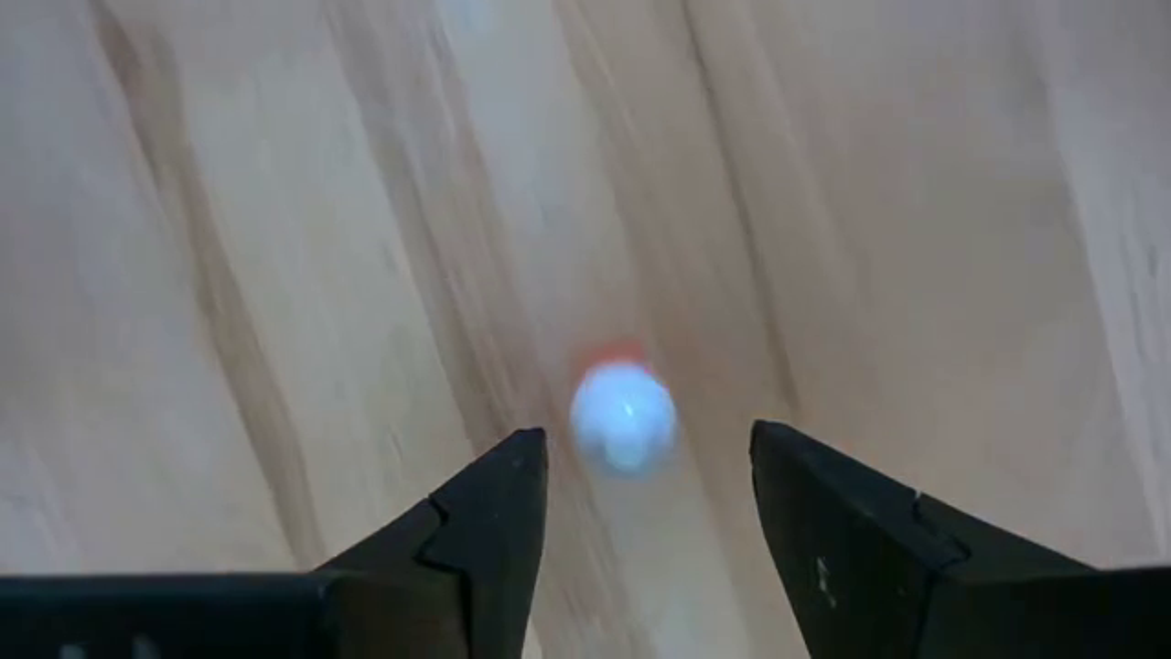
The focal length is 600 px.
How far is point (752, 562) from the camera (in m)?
0.136
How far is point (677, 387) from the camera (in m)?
0.133
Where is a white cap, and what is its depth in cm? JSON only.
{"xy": [623, 416], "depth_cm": 12.2}
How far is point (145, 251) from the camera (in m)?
0.131
